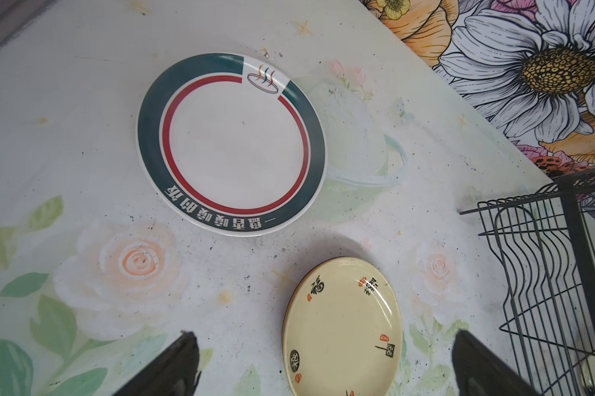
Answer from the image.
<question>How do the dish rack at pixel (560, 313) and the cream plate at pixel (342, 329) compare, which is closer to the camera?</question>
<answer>Looks like the cream plate.</answer>
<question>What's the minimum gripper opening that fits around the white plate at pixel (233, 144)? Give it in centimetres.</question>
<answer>roughly 17.8 centimetres</answer>
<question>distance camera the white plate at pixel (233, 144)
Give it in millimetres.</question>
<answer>Approximately 267 millimetres.</answer>
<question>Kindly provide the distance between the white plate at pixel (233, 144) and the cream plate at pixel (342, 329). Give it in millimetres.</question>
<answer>I'd say 222 millimetres.</answer>
